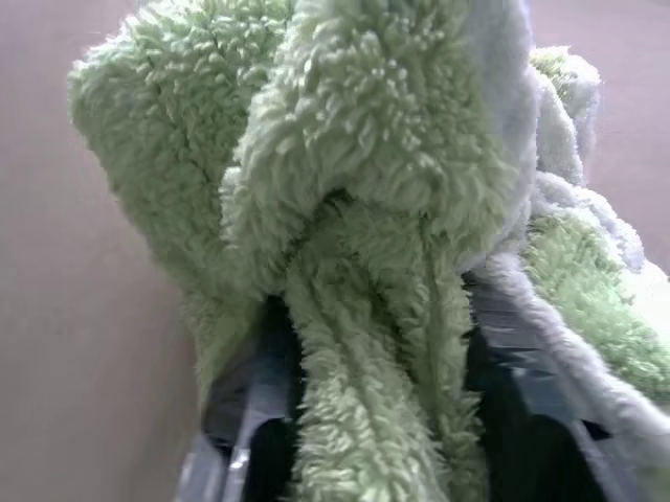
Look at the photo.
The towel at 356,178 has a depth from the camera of 0.062 metres.
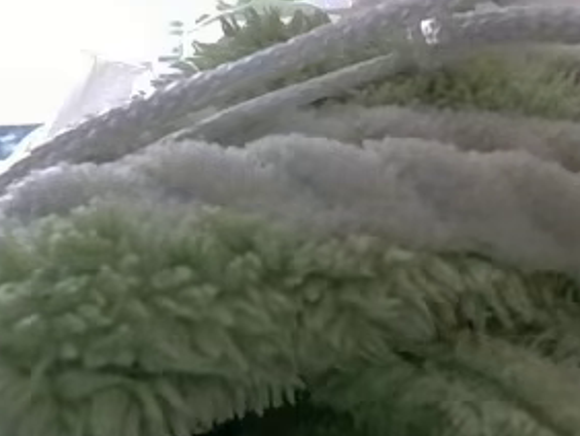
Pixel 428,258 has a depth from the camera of 0.064 metres.
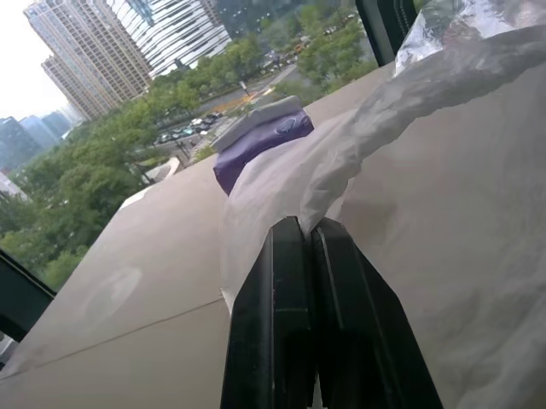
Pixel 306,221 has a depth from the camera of 0.086 metres.
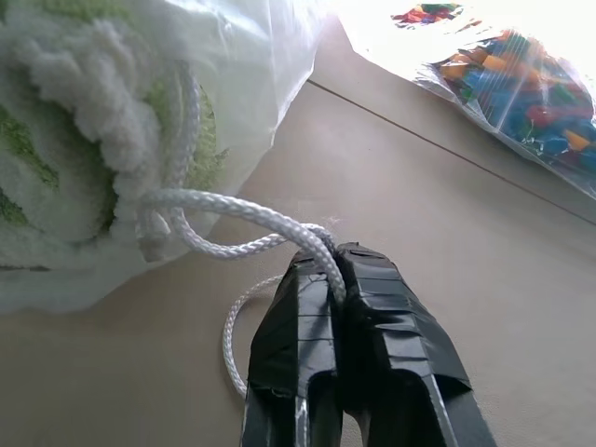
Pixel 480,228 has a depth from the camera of 0.205 metres.
